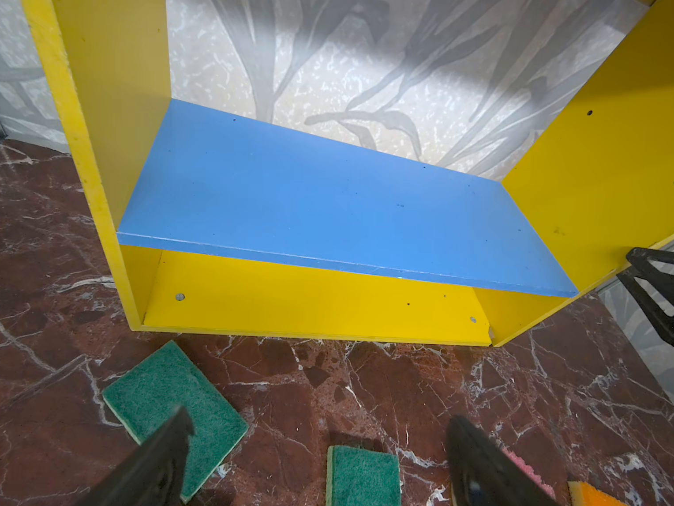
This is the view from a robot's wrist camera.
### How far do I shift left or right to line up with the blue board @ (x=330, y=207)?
Just about 1.8 centimetres right.

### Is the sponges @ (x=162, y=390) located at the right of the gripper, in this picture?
No.

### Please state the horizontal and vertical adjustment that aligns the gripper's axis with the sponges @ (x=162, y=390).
Move the gripper 14.3 centimetres left and 13.7 centimetres down.

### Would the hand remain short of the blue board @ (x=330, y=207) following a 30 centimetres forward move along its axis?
No.

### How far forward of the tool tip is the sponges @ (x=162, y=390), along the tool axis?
14.1 centimetres or so.

